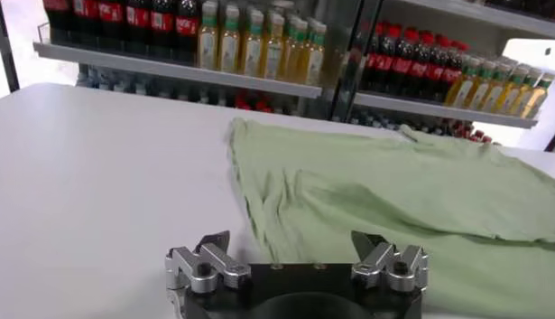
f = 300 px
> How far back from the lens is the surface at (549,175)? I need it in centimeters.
About 51.9 centimeters.
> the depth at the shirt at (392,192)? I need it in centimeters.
About 36.6 centimeters.
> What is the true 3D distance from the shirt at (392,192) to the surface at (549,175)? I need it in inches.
About 14.6 inches.
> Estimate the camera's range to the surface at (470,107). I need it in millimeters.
About 1200 millimeters.
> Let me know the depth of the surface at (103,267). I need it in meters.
About 0.202 meters.
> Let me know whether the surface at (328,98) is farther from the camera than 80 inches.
No.
